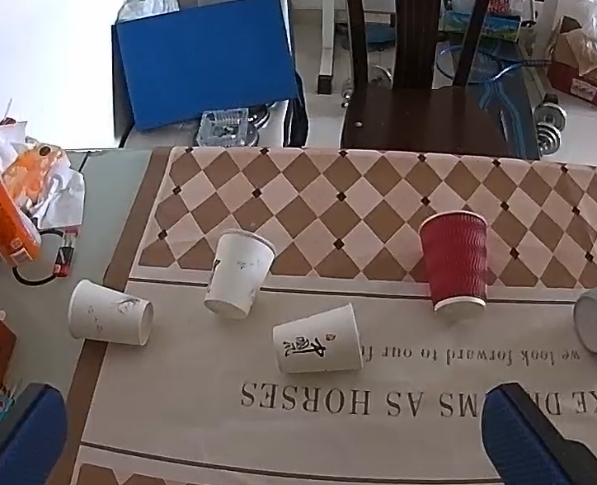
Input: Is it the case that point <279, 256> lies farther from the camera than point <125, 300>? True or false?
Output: True
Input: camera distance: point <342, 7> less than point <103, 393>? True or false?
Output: False
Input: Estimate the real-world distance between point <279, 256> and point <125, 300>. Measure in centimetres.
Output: 21.1
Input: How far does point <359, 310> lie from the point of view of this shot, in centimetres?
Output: 62.1
